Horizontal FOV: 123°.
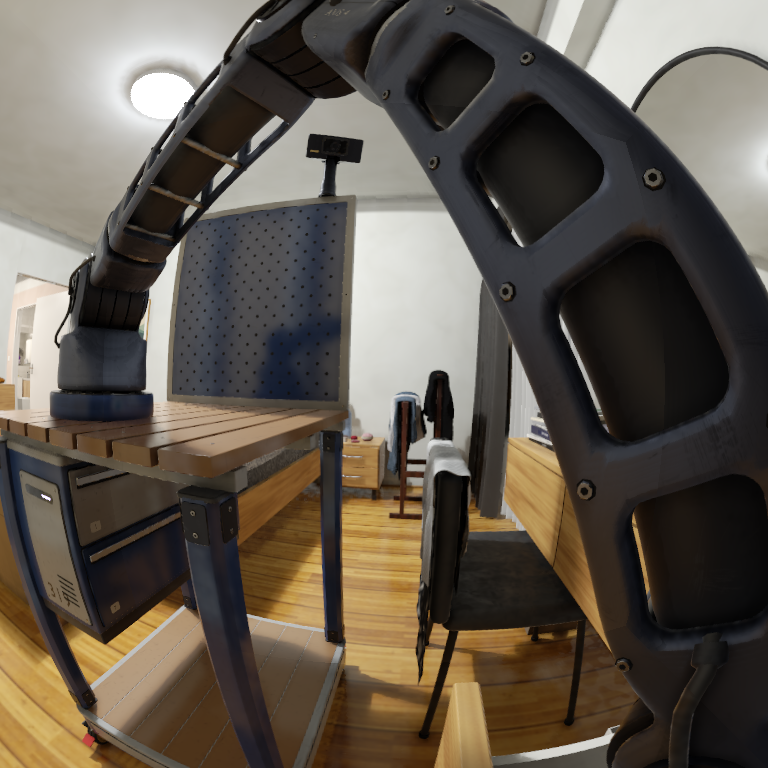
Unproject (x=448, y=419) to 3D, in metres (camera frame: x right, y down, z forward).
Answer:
(0.412, 0.227, 2.250)

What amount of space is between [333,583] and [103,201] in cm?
398.8

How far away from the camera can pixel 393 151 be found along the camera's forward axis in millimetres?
2347

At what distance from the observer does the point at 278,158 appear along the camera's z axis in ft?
7.835

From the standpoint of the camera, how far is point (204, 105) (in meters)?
0.223

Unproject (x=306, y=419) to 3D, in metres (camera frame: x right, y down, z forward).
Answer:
(-0.140, 0.064, 0.633)

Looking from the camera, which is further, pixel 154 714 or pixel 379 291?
pixel 379 291

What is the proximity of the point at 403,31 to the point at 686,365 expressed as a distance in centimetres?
17.5

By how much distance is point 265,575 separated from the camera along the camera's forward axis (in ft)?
4.745

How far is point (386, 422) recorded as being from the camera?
3.111 meters

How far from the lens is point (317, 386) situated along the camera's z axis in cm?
88.3

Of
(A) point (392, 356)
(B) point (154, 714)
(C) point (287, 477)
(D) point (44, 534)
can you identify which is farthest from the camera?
(A) point (392, 356)

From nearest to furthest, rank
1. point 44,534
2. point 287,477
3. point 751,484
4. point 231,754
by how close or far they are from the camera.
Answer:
1. point 751,484
2. point 44,534
3. point 231,754
4. point 287,477

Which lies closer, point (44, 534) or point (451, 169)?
point (451, 169)

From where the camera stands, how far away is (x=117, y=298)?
1.484ft

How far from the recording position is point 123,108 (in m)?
1.413

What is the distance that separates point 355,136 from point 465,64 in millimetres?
2655

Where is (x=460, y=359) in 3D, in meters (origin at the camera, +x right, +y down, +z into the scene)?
(0.664, -0.213, 3.050)

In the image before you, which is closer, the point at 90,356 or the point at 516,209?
the point at 516,209

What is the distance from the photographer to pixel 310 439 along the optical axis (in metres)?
0.575

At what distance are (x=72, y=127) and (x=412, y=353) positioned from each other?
341.3 centimetres

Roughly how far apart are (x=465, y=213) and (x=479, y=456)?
277.6 cm

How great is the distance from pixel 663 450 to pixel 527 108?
111 mm
